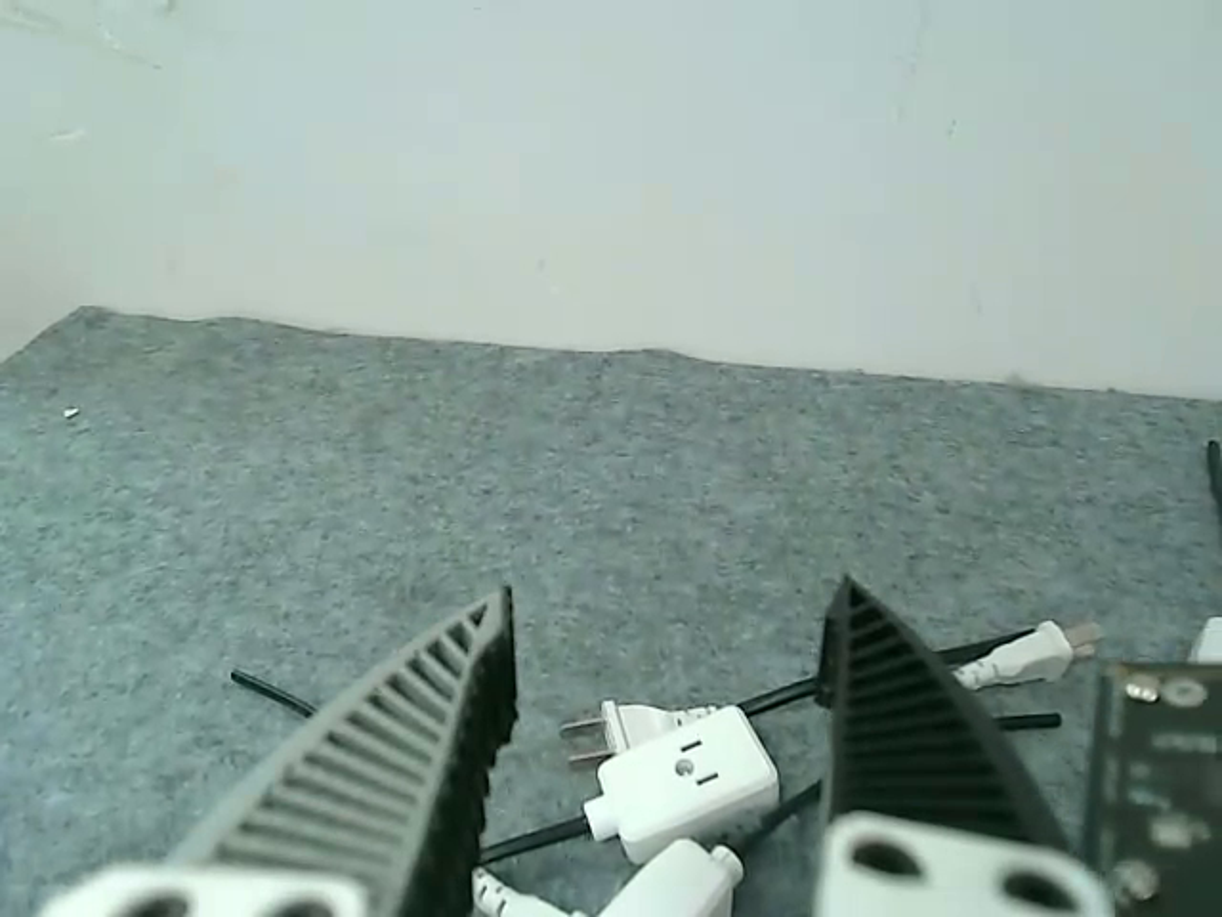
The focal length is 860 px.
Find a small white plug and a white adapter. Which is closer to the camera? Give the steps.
Small white plug: pixel (1037, 658), depth ≈ 28.8 cm
White adapter: pixel (701, 778), depth ≈ 25.4 cm
Comparison: 25.4 < 28.8
Closer to the camera: white adapter
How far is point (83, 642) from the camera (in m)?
0.33
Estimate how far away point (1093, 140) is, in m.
0.37
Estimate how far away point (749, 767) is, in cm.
25.4
